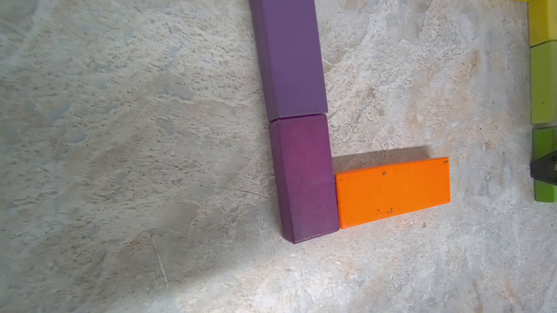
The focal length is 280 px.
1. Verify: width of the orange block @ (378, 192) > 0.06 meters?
No.
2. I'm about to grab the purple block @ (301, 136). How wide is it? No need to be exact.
0.03 meters.
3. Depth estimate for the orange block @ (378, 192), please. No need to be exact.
0.16 meters.
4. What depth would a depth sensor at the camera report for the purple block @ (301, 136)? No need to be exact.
0.14 meters.
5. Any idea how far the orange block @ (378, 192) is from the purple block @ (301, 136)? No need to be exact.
0.06 meters.
